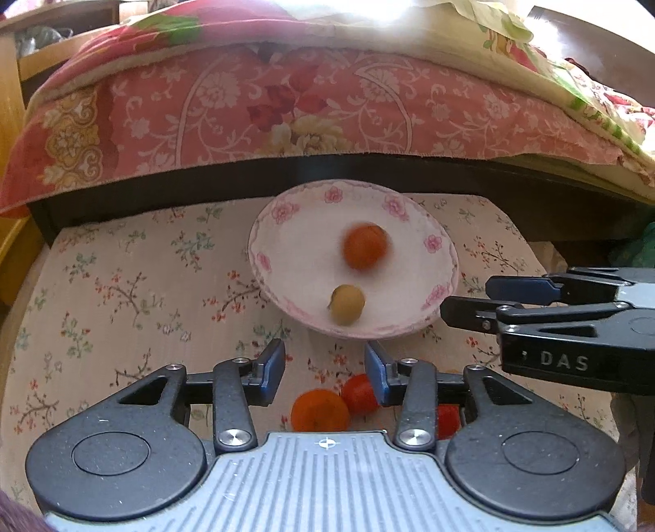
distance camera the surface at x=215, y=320 Approximately 23.3 cm.
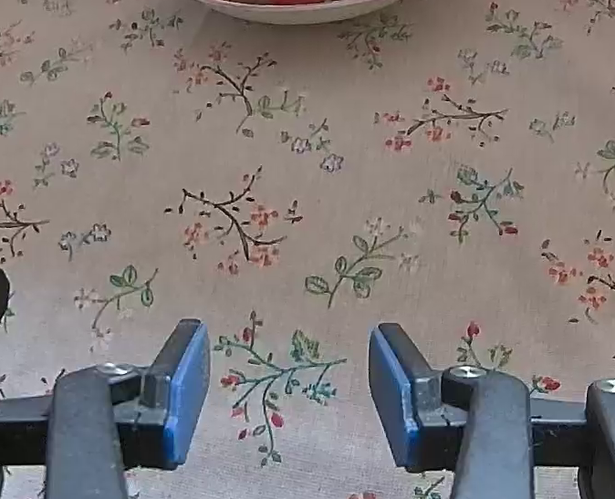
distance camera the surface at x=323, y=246 Approximately 26.9 cm.
